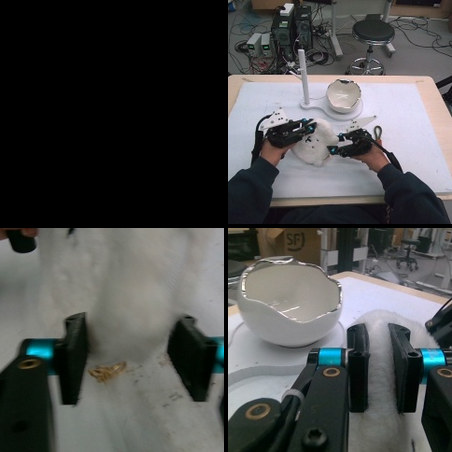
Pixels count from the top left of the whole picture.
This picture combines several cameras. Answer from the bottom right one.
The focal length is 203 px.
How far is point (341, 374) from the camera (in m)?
0.07
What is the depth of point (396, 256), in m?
3.58
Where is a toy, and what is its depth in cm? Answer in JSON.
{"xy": [380, 424], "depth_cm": 8.6}
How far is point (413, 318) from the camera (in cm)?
44.1
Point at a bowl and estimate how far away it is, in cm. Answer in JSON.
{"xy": [289, 298], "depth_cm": 32.7}
